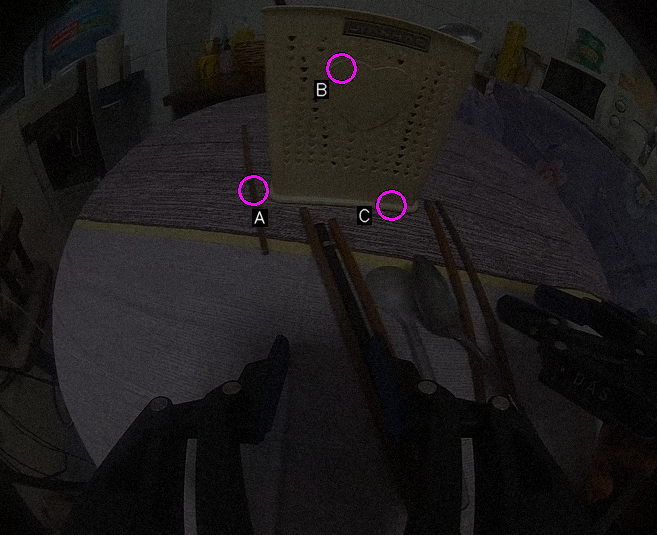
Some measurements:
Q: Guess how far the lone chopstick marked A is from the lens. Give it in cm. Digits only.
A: 20.4
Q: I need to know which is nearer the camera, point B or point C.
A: point B
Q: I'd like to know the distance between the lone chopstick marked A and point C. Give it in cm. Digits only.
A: 12.0
